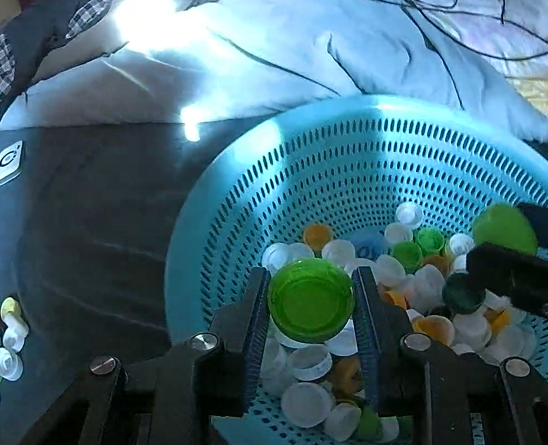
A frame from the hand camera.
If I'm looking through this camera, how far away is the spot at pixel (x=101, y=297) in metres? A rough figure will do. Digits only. 0.32
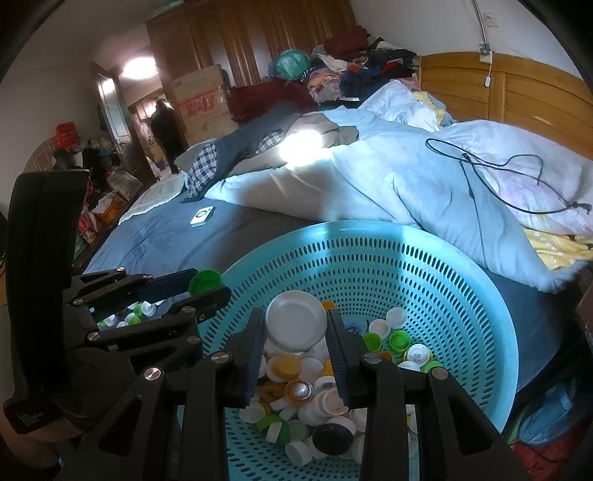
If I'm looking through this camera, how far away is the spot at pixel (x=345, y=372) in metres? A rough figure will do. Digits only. 0.07
